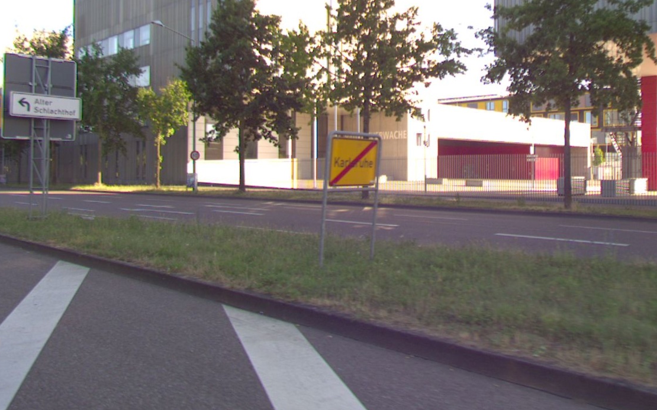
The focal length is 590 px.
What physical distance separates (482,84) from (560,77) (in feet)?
14.5

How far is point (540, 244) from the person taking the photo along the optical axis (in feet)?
36.3

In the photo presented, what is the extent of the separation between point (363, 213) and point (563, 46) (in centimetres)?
882

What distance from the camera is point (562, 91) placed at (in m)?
18.9

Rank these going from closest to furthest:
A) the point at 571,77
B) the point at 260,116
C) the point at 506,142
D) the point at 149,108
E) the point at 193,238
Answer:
1. the point at 193,238
2. the point at 571,77
3. the point at 260,116
4. the point at 149,108
5. the point at 506,142

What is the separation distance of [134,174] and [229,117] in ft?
87.3

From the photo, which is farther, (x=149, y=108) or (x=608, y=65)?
(x=149, y=108)

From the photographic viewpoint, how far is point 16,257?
10.6 meters

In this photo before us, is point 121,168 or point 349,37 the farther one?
point 121,168

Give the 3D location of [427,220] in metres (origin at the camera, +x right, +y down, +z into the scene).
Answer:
(3.00, 0.46, 17.62)

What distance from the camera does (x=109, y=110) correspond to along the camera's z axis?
4622 cm

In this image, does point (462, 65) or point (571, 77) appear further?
point (462, 65)

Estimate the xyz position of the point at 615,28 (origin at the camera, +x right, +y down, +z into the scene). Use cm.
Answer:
(924, -551, 1767)

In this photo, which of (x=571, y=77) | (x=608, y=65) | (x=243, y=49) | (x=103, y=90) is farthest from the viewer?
(x=103, y=90)

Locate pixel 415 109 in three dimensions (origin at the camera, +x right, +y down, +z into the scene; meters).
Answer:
(4.15, -4.40, 27.55)

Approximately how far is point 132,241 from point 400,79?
18641mm

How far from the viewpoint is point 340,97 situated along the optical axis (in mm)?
26080

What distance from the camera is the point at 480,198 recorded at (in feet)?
98.5

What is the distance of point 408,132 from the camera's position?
57.7 m

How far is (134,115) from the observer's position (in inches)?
2005

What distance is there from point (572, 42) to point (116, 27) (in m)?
55.2

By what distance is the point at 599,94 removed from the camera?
18.0 m

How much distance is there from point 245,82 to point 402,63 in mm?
11172
